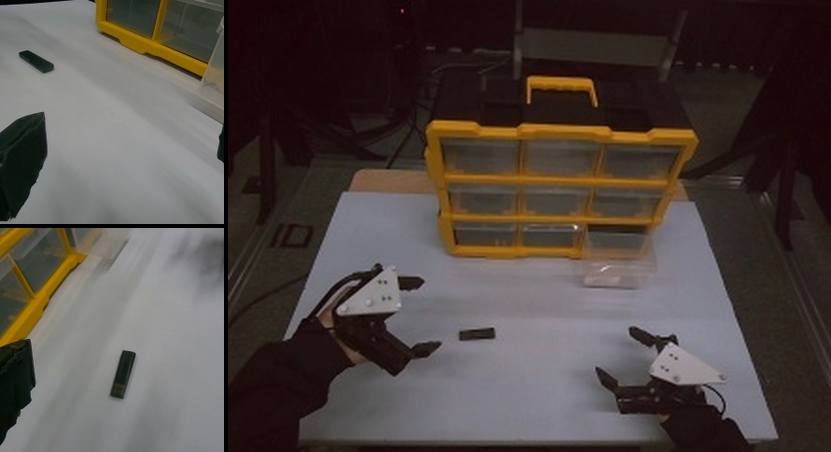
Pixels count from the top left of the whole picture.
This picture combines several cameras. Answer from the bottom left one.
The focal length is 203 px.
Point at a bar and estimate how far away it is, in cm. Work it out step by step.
Pixel: (123, 373)
Endpoints: (116, 396), (129, 351)
Apparent size = sqrt((129 - 116)^2 + (396 - 351)^2) = 47 px
Actual size: about 6.1 cm
Depth = focal length * actual size / apparent size = 203 * 6.1 / 47 = 26.3 cm
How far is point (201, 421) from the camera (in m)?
0.214
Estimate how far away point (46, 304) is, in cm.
34.5
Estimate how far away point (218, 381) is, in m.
0.236
